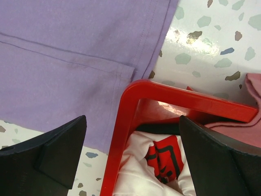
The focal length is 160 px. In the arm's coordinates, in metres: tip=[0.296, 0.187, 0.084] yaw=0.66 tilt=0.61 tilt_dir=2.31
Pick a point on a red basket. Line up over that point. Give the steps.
Red basket: pixel (130, 106)
Spot straight below the gripper: (132, 119)
Error right in the image ≈ -0.001 m
Error up in the image ≈ 0.016 m
Image right, in the arm's axes = (cos(yaw), sin(yaw)) = (cos(0.66), sin(0.66)) = (0.790, 0.613)
Image up, in the arm's axes = (-sin(yaw), cos(yaw)) = (-0.613, 0.790)
Move = error right × image right + error up × image up = -0.001 × (0.790, 0.613) + 0.016 × (-0.613, 0.790) = (-0.011, 0.012) m
Target = tip + move = (0.296, 0.187) + (-0.011, 0.012) = (0.285, 0.199) m
Distance to move = √((-0.011)² + 0.012²) = 0.016 m
Already lined up (within 0.02 m)? 0.016 < 0.02, so yes
